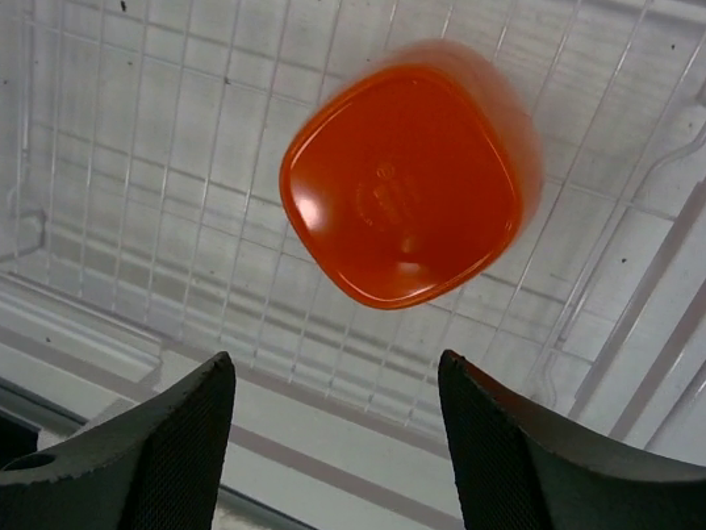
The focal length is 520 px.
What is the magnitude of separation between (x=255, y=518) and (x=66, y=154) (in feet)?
1.06

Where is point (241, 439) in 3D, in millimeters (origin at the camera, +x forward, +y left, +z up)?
(407, 90, -140)

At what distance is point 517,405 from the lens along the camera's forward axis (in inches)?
3.91

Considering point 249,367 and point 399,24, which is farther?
point 249,367

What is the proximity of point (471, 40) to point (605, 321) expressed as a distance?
0.18m

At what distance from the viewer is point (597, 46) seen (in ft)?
0.87

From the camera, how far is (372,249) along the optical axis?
0.20m

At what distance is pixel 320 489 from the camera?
1.319 feet

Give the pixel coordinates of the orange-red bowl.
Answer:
(401,188)

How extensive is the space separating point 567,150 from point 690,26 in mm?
76

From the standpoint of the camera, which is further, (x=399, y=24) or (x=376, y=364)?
(x=376, y=364)

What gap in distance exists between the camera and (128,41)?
0.33m

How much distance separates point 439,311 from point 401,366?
4.9cm

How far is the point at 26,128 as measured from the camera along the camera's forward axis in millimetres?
367

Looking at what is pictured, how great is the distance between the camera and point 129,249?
37.8 centimetres

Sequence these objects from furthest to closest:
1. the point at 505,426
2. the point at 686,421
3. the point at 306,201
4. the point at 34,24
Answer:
the point at 34,24 → the point at 686,421 → the point at 306,201 → the point at 505,426

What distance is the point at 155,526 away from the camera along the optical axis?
0.262 ft

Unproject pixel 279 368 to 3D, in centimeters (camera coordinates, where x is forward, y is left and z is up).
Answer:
(37.6, 5.4, -7.6)
